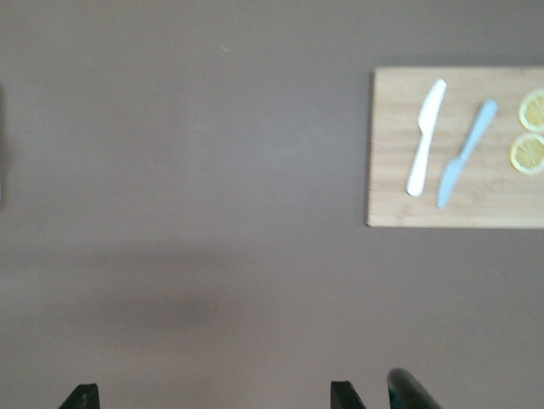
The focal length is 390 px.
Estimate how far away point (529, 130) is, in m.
0.60
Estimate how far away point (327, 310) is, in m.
0.65
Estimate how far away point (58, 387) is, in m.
0.68
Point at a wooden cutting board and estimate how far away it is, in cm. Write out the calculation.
Pixel: (493, 195)
Edges: (464, 68), (464, 226)
Size in pixels = 226 - 68 = 158 px
Physical size ≈ 24.1 cm
Distance = focal length · physical size / size in pixels = 390 · 24.1 / 158 = 59.5 cm
